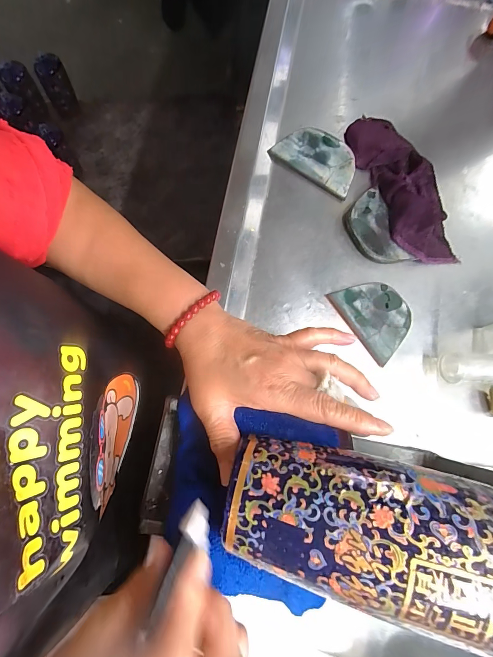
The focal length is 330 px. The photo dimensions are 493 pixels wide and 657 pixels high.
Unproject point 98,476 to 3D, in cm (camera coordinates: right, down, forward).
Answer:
(-11.2, 10.8, 23.0)

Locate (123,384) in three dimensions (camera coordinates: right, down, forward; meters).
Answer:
(-0.115, 0.050, 0.284)

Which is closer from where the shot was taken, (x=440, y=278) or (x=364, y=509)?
(x=364, y=509)

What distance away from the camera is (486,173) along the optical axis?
0.425 m

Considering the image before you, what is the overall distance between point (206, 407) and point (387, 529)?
122 millimetres

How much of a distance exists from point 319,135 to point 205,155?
768 mm

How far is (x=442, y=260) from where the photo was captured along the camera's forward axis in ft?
1.241

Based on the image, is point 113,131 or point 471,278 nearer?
point 471,278

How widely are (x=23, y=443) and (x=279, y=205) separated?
0.321 metres

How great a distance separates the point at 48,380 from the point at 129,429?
0.484 ft

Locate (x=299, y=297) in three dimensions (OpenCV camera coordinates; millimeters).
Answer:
(48, -33, 343)

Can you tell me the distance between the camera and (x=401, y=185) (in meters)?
0.378

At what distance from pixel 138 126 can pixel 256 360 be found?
1087 mm

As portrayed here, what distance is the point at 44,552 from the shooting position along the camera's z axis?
165 millimetres

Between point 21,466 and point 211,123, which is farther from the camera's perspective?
point 211,123

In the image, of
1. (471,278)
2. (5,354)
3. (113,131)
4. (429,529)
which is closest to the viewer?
(5,354)

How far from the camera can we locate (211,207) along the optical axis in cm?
101.8

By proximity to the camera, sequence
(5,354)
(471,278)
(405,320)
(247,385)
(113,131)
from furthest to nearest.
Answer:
(113,131) > (471,278) > (405,320) > (247,385) > (5,354)

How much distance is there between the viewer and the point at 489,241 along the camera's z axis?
15.75 inches

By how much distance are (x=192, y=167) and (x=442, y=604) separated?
109.5cm

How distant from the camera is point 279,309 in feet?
1.100

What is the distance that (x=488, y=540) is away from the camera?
0.187m

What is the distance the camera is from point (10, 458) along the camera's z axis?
159mm
